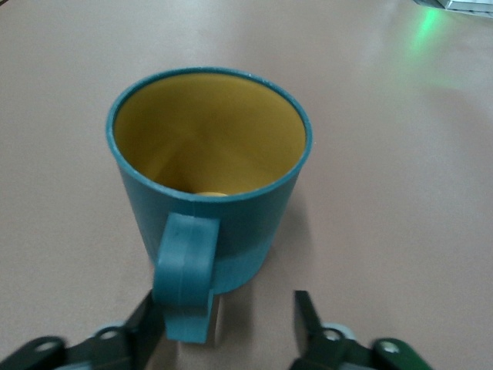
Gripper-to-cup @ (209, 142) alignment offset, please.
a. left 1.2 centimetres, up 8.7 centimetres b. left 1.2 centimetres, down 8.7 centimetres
a. left 1.2 centimetres, up 8.7 centimetres
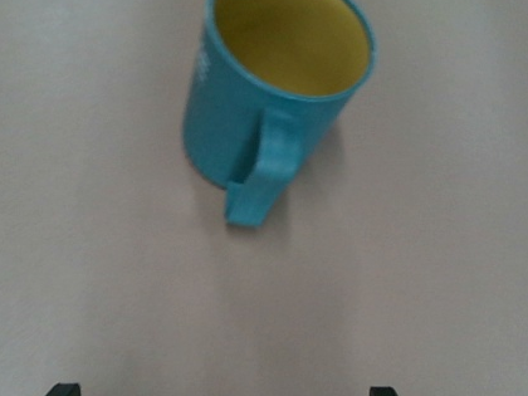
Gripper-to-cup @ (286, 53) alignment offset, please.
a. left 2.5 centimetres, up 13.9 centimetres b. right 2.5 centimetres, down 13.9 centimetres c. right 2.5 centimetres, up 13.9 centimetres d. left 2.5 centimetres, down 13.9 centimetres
c. right 2.5 centimetres, up 13.9 centimetres
